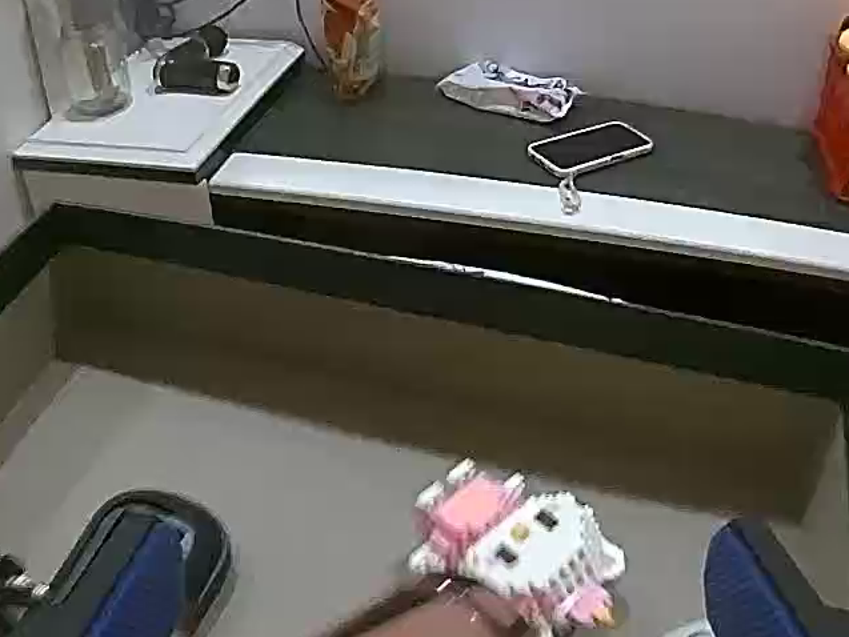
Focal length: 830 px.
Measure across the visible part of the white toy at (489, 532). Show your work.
Actual span ≈ 5.6 cm
Edges: (416, 501), (609, 583)
Span in pixels = √((609 - 416)² + (583 - 501)²) = 210 px
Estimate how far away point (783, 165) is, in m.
1.051
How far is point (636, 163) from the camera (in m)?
1.029
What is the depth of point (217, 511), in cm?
24.0
